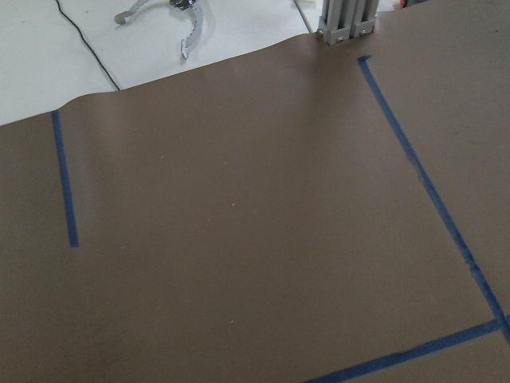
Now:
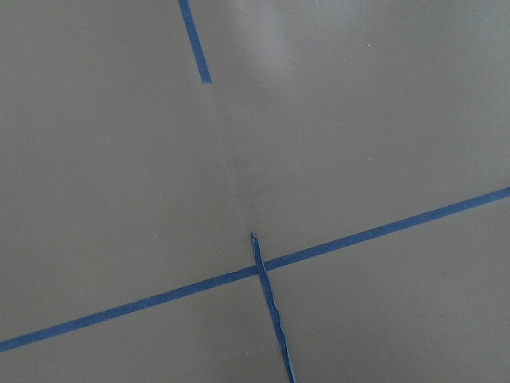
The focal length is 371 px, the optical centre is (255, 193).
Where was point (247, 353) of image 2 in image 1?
out of view
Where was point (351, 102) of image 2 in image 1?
[217, 261]
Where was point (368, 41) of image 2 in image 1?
[237, 199]
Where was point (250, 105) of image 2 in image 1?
[116, 267]
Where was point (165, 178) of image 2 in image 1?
[22, 345]
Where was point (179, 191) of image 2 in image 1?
[33, 361]
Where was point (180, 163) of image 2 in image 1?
[40, 329]
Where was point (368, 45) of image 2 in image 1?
[237, 203]
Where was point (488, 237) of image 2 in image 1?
out of view
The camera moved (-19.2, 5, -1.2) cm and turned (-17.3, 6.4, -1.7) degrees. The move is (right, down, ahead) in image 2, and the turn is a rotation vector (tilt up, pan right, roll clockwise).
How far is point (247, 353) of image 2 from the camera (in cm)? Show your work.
In image 1: out of view, so can't triangulate
Depth ≈ 38.6 cm
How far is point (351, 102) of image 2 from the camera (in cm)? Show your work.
In image 1: (217, 261)
Lens distortion: small
With the camera's turn undone = (217, 261) rotated by (17.3, -6.4, 1.7) degrees = (174, 146)
Disparity in x = 174 − 351 = -177 px
Pixels from centre = 174 − 255 = -81 px
Depth = (focal length × move right − pixels from centre × move ahead) / disparity = (371 × (-19.2) − (-81) × (-1.2)) / (-177) = (-7123.2 − 97.2) / (-177) = -7220.4 / (-177) = 40.8 cm
